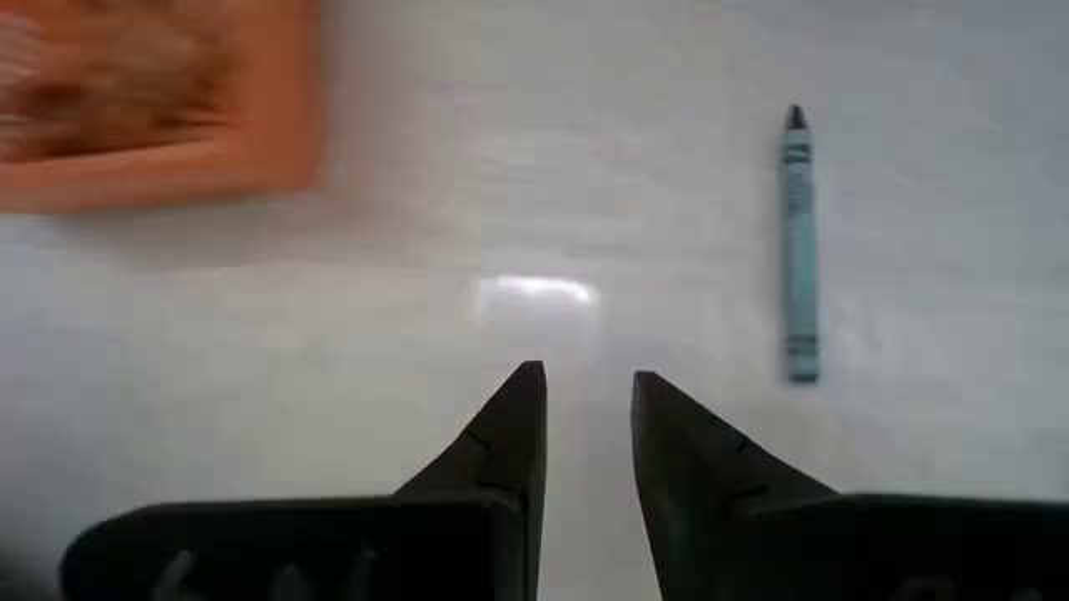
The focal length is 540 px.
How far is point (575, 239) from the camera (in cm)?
20.0
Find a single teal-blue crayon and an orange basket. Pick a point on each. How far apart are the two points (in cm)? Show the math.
Single teal-blue crayon: pixel (800, 242), depth ≈ 18.5 cm
Orange basket: pixel (151, 101), depth ≈ 22.3 cm
Offset across the image ≈ 25.8 cm
Depth offset = 22.3 − 18.5 = 3.8 cm
Straight-line distance = √(offset across the image² + depth offset²) = √(25.8² + 3.8²) = 26.1 cm
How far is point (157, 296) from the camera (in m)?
0.226
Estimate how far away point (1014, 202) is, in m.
0.176
